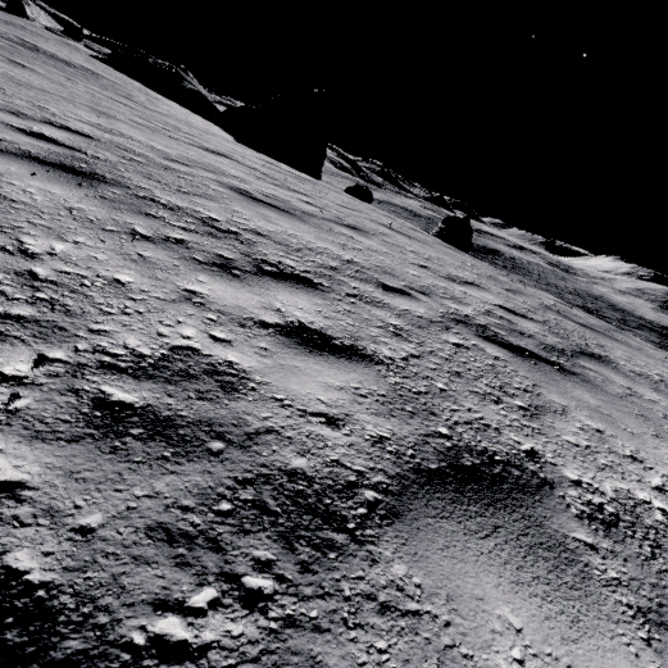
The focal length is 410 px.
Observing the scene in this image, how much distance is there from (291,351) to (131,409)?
0.92m

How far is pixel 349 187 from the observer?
1837cm

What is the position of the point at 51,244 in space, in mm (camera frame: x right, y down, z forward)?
(-1513, -475, 2311)

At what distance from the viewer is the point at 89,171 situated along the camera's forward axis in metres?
3.99

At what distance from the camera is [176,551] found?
3.24 ft

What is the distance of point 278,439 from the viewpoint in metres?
1.50

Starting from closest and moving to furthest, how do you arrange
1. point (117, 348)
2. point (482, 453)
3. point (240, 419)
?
point (240, 419) → point (117, 348) → point (482, 453)

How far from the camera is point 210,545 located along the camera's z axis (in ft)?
3.39

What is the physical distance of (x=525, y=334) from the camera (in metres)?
4.61

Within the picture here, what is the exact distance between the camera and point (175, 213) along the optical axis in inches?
148

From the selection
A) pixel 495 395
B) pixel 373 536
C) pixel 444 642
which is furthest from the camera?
pixel 495 395

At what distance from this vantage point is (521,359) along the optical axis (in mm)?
3603

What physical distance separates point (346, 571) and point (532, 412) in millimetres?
1972

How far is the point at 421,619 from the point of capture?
3.40ft

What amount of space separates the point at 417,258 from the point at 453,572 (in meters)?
5.94

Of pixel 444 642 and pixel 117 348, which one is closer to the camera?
pixel 444 642

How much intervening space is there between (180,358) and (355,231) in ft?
17.9

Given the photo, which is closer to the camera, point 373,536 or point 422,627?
point 422,627

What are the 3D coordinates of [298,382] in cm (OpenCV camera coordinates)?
(-16, 23, 191)

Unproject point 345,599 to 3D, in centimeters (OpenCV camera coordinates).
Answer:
(3, 69, 102)

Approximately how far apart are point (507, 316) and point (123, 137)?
6064mm

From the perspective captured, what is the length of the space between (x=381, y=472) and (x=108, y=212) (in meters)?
2.81
